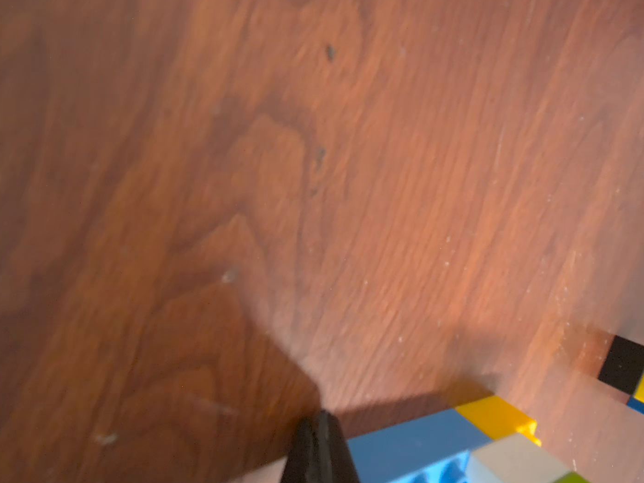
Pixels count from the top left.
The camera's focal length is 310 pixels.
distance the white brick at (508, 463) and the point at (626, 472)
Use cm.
32.3 cm.
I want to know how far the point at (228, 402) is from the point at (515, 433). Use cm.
11.4 cm.
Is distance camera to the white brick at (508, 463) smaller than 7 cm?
No.
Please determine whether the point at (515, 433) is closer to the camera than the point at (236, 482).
No.
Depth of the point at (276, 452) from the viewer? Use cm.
9.0 cm.
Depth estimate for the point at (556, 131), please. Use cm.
12.1 cm.
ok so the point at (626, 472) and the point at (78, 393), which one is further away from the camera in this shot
The point at (626, 472).
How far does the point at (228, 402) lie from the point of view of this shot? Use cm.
7.9 cm.
